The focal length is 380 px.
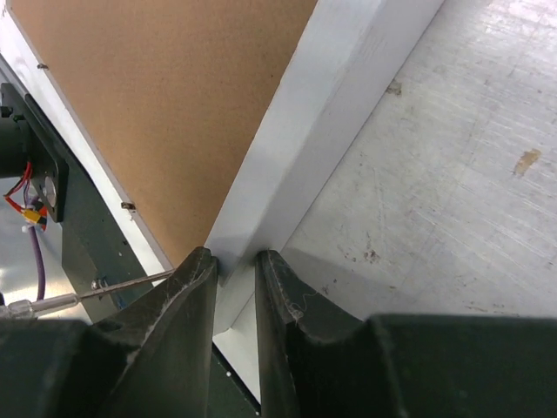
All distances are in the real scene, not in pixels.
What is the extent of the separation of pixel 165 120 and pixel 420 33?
0.132 metres

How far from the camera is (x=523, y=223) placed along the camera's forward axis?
0.320 feet

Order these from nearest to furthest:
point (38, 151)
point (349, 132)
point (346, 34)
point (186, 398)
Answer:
1. point (186, 398)
2. point (346, 34)
3. point (349, 132)
4. point (38, 151)

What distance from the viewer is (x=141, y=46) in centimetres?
19.5

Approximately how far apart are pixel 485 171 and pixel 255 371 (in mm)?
136

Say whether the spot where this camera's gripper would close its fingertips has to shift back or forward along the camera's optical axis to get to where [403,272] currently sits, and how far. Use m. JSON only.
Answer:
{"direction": "back", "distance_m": 0.027}

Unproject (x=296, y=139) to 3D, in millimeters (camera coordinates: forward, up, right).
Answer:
(109, 20, 5)

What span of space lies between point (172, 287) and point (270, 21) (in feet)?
0.330

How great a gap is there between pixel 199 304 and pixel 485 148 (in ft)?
0.264

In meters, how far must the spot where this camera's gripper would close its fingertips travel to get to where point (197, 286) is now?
0.051

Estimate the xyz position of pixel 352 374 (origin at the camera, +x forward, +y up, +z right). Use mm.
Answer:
(37, -16, 7)

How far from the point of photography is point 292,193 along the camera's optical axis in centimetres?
12.5

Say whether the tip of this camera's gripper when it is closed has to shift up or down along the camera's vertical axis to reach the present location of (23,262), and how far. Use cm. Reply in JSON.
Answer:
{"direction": "down", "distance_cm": 6.0}

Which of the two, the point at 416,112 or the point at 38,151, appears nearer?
the point at 416,112

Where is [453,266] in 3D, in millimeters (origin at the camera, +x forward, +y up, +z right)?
(110, -16, 49)

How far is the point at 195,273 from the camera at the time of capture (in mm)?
108

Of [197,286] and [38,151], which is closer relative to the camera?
[197,286]

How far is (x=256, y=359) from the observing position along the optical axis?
0.591ft

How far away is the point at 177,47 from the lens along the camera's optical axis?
175 mm

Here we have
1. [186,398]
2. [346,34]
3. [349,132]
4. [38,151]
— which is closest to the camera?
[186,398]

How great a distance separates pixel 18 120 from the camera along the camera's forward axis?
356 mm

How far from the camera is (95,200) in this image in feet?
0.942

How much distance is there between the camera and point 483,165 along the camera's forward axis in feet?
0.332

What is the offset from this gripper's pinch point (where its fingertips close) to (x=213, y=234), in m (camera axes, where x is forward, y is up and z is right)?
(-0.008, 0.008, -0.007)

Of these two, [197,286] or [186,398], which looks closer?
[186,398]

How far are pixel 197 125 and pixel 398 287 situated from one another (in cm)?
11.3

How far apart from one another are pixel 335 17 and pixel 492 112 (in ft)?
0.148
